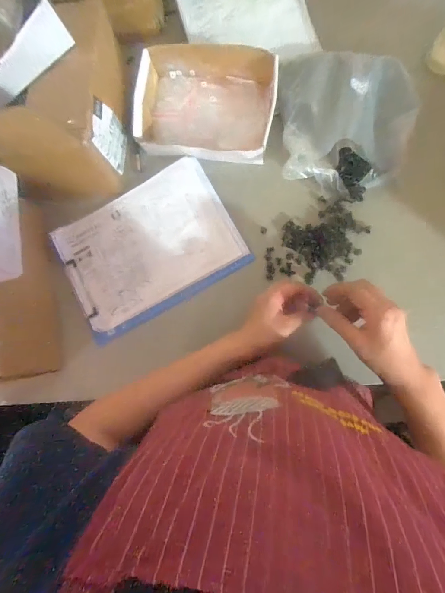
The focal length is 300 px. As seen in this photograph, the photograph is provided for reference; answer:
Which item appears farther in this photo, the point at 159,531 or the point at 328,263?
the point at 328,263

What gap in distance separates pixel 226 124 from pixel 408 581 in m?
0.595

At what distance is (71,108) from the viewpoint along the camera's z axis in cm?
50.4

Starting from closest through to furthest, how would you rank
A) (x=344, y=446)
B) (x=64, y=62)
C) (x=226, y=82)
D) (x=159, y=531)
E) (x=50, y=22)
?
1. (x=159, y=531)
2. (x=344, y=446)
3. (x=50, y=22)
4. (x=64, y=62)
5. (x=226, y=82)

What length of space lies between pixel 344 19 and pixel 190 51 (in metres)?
0.321

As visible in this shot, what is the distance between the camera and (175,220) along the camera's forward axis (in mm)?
525

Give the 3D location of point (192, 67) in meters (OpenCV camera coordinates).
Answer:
(-0.054, -0.414, 0.540)

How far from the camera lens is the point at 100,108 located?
46.1cm

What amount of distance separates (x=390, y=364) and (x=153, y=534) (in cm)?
30.1

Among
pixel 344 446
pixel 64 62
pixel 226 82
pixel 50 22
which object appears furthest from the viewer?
pixel 226 82

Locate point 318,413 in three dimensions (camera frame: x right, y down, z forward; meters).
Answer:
(0.085, 0.104, 0.265)

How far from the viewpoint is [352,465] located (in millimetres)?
213

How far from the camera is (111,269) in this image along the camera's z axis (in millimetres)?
527

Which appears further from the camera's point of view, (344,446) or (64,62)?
(64,62)

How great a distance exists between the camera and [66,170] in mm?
534

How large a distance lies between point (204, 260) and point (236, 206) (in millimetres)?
115

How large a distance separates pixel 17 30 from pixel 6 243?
0.292 meters

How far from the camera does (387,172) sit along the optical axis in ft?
1.619

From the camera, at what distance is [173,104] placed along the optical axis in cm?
54.1

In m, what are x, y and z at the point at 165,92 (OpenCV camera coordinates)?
(-0.104, -0.370, 0.541)

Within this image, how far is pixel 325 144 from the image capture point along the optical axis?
0.486m

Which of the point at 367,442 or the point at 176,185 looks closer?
the point at 367,442

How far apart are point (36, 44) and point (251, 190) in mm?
376
